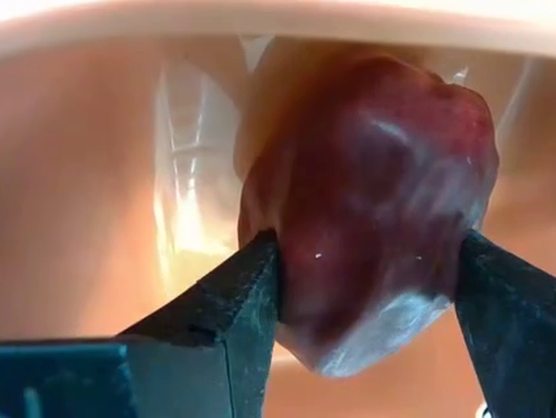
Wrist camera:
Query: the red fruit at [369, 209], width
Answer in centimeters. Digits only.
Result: 5.7
